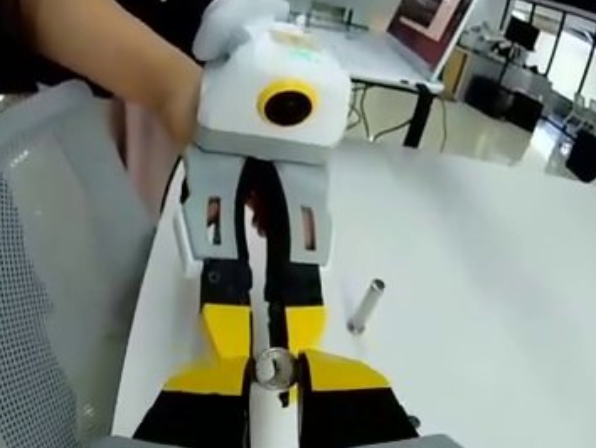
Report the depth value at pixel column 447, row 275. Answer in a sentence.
Relative to the camera, pixel column 447, row 275 sits at a depth of 38.4 cm.
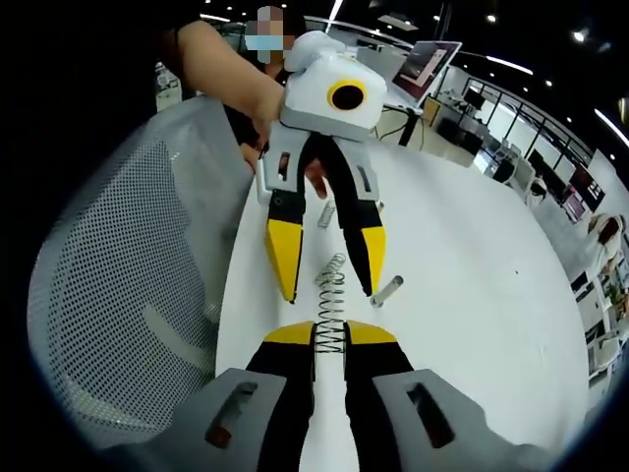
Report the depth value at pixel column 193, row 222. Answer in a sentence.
Relative to the camera, pixel column 193, row 222 sits at a depth of 21.3 cm.
